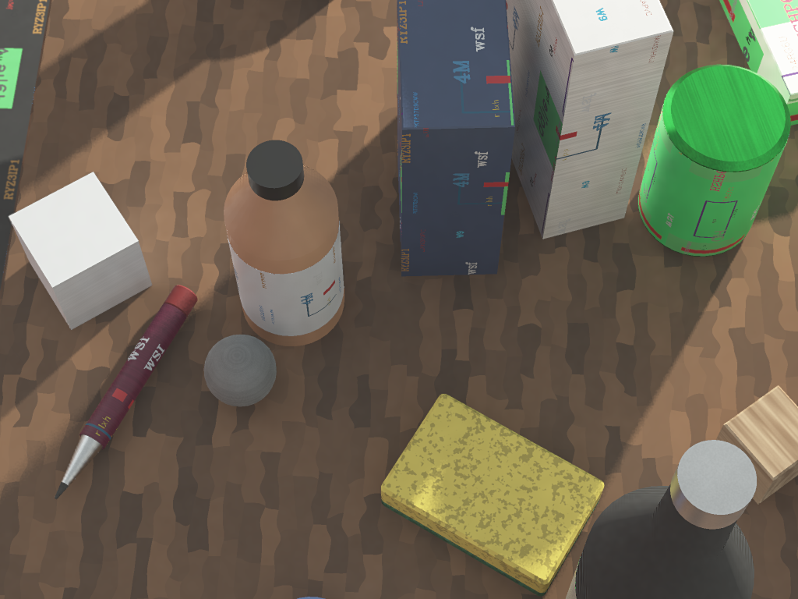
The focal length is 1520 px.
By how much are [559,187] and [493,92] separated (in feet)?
0.380

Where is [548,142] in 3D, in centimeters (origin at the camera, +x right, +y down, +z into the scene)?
(8.7, -9.2, 88.8)

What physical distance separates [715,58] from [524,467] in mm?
337

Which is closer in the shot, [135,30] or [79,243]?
[79,243]

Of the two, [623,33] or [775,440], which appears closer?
[623,33]

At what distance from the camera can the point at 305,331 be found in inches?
36.07

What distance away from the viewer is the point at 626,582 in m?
0.649

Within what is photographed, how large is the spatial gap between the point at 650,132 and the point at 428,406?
9.65 inches

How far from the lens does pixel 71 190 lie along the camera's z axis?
36.03 inches

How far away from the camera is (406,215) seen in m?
0.885

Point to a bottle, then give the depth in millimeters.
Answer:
[285, 246], 828 millimeters

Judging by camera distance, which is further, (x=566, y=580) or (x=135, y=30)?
(x=135, y=30)

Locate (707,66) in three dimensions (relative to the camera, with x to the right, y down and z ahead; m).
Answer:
(0.182, -0.137, 0.894)

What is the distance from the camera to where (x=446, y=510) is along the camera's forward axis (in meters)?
0.856

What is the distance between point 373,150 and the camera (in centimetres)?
99.5

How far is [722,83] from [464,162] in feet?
0.556

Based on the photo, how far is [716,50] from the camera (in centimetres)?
103.1

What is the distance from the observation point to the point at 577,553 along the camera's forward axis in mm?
872
